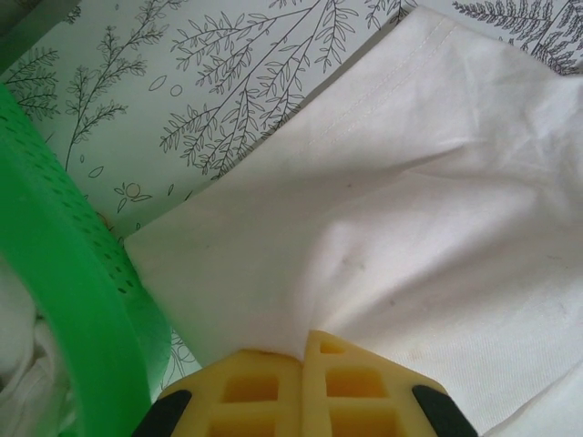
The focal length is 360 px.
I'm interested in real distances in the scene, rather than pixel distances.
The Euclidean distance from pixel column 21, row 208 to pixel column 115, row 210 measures 0.10 metres.
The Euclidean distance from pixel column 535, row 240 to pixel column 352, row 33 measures 0.13 metres.
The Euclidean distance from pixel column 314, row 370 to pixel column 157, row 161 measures 0.15 metres.
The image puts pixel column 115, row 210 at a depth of 0.18 metres.
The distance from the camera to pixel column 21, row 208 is 0.08 metres.
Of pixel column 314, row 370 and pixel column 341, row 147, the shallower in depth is pixel column 314, row 370.
